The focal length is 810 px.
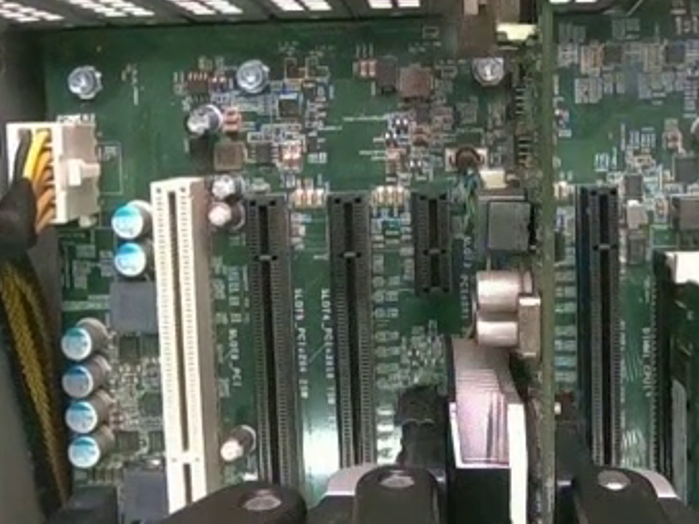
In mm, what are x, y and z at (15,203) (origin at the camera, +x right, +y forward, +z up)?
(-64, 164, 12)

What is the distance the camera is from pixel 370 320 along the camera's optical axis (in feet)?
0.673

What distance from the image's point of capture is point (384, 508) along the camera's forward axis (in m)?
0.106

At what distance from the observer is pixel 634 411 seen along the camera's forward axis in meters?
0.203

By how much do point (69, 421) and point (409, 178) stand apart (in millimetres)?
102

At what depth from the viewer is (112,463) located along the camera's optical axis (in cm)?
21.7

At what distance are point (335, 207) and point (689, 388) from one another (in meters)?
0.092

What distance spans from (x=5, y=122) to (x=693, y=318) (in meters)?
0.167

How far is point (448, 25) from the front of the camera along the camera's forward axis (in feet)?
0.635

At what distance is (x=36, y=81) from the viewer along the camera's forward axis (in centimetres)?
20.6

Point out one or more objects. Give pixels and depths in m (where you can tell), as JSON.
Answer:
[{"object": "motherboard", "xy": [341, 112], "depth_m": 0.199}, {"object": "gpu", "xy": [495, 430]}]

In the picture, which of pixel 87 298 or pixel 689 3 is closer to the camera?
pixel 689 3

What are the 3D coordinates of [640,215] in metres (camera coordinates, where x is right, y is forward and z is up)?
(0.072, 0.195, 0.011)

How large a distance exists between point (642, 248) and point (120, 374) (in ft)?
0.439

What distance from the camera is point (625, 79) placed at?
0.191 metres

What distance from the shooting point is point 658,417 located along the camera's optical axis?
199mm
